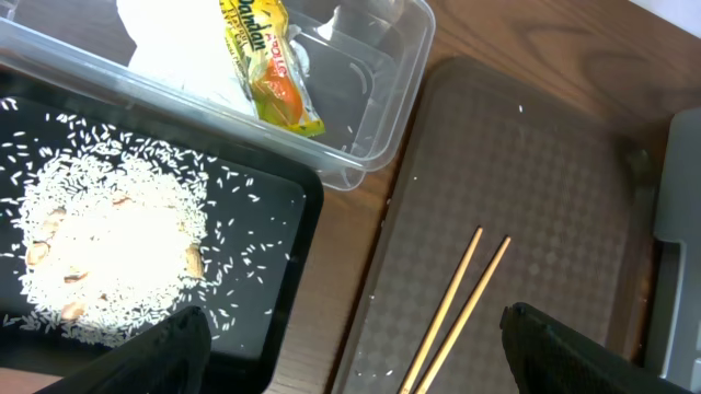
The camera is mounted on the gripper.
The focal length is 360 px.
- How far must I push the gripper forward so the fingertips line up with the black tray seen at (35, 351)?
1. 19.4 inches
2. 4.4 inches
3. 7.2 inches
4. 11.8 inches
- 2
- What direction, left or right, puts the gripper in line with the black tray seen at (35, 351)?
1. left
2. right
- 1
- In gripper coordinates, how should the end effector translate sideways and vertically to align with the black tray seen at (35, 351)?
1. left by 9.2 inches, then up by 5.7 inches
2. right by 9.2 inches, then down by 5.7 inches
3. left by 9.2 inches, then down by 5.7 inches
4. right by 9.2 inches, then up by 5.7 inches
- 3
